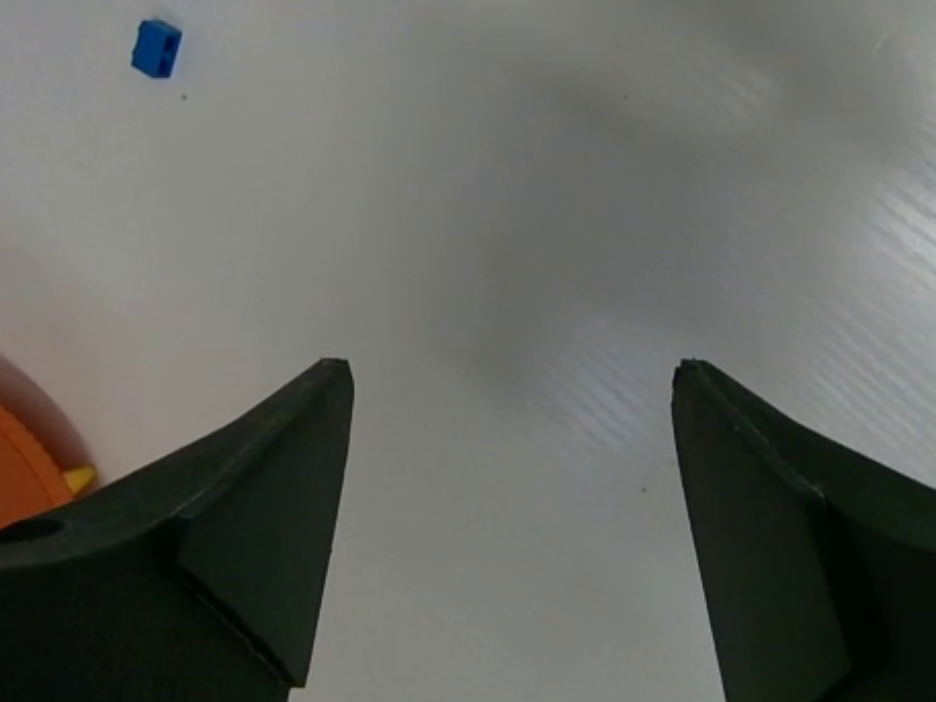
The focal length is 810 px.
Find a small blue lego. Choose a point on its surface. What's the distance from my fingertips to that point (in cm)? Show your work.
Where the fingertips would meet: pixel (509, 376), depth ≈ 14.9 cm
Small blue lego: pixel (156, 35), depth ≈ 25.0 cm
Ahead = object depth − fingertip depth = 25.0 − 14.9 = 10.1 cm
Right of the fingertips ≈ -11.2 cm
Down from the fingertips ≈ -9.2 cm
Total distance = √(ahead² + right² + down²) = √(10.1² + (-11.2)² + (-9.2)²) = 17.7 cm
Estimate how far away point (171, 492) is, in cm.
8.6
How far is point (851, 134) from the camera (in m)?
0.199
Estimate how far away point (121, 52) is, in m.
0.263
